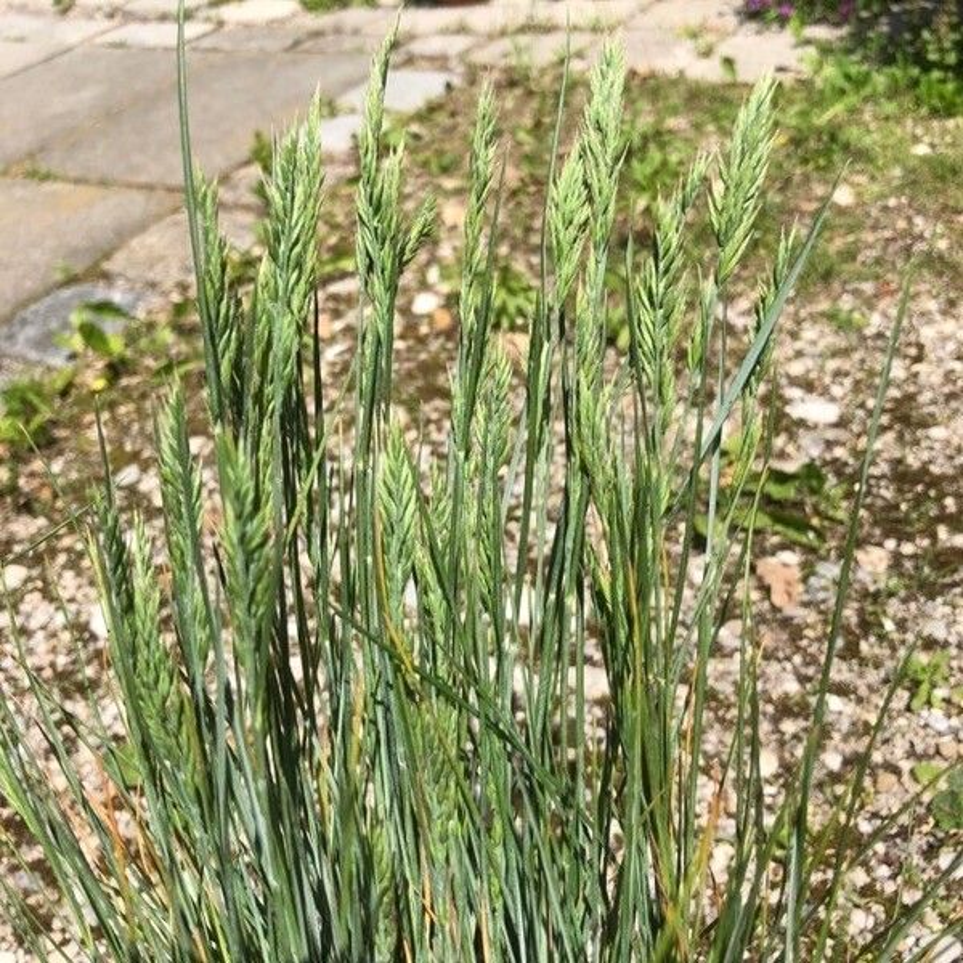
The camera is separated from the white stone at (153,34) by 2.56 m.
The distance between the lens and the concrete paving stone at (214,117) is 2.24 m.
